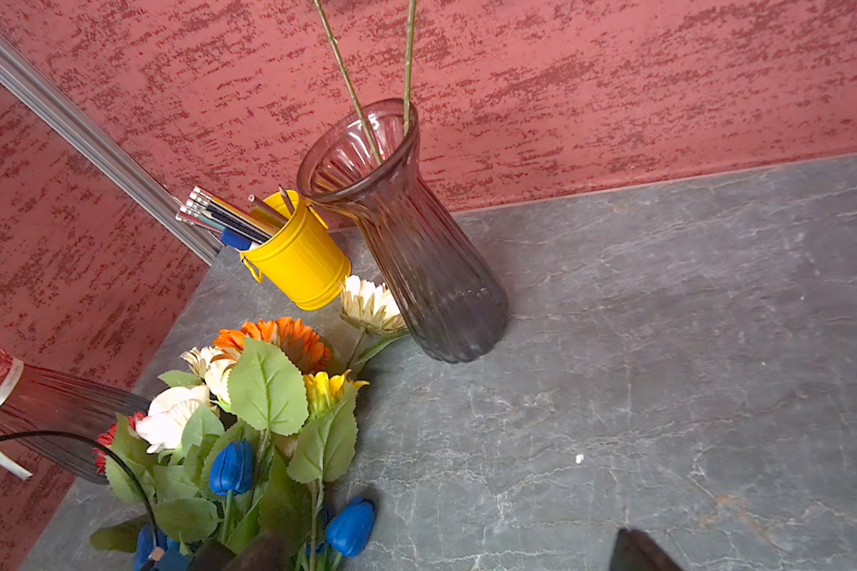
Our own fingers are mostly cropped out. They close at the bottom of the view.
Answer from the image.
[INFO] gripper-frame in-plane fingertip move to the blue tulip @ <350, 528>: 8 centimetres to the left, then 22 centimetres down
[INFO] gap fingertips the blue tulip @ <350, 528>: 29 centimetres
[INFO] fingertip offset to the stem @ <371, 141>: 6 centimetres to the left, then 5 centimetres up, then 29 centimetres forward
